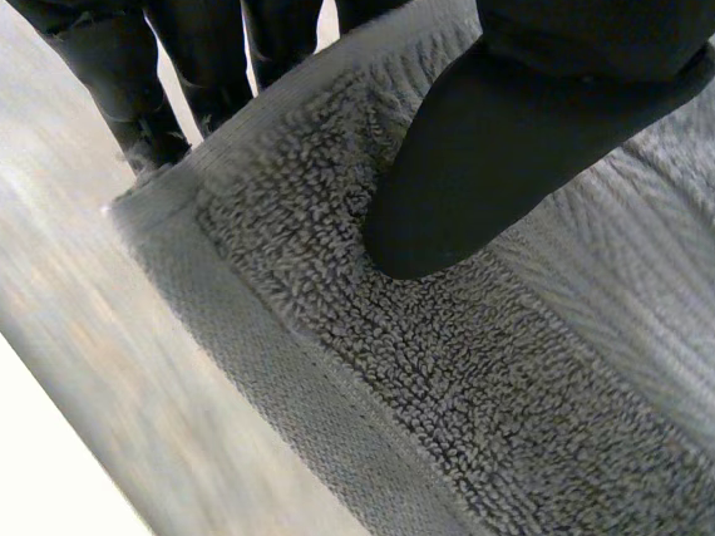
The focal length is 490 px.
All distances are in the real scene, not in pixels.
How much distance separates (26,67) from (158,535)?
55.8cm

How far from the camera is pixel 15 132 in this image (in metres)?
0.567

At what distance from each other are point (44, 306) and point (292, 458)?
12.77 inches

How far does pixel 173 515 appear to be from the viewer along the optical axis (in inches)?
20.48

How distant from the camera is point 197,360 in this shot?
54.6 centimetres

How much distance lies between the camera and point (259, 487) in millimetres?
529

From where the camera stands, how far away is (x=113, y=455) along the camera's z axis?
525 mm

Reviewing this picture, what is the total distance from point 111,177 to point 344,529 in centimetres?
47.6

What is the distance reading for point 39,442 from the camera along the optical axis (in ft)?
1.655

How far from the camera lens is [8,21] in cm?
58.6

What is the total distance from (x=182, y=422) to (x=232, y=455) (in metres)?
0.066

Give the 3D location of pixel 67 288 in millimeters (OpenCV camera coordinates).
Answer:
(-327, 23, 547)

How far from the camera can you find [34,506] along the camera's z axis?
0.490m

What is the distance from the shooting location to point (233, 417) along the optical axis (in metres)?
0.538

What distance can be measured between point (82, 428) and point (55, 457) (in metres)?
0.035

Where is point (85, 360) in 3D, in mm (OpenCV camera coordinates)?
(-300, 103, 538)

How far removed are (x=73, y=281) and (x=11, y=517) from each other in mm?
246

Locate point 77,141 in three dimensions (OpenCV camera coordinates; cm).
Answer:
(-32.8, -14.8, 57.2)
